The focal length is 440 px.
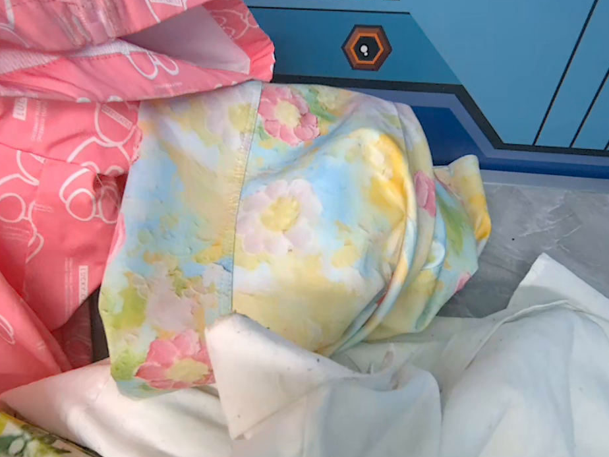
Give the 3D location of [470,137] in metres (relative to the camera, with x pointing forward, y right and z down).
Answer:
(0.487, 0.181, -0.092)

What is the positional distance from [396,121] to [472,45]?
0.159 meters

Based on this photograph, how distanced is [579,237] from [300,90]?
0.964 ft

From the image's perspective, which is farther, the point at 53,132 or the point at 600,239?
the point at 600,239

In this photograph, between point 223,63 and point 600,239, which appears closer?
point 223,63

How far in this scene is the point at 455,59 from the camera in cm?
43.1

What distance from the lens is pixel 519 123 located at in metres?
0.466

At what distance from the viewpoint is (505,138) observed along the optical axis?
48.2cm

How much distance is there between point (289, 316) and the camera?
239 mm

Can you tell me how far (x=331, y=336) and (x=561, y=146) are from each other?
1.213 feet

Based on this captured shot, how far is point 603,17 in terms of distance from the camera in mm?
384

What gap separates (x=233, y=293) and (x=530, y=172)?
0.405m

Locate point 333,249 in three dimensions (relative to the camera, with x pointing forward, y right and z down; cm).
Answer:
(25.1, 1.7, 1.2)

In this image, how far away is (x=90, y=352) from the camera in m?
0.369

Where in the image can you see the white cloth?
(540, 413)

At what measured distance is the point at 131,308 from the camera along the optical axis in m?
0.224

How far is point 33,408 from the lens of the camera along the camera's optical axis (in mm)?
271

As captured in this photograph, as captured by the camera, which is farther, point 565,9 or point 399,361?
point 565,9
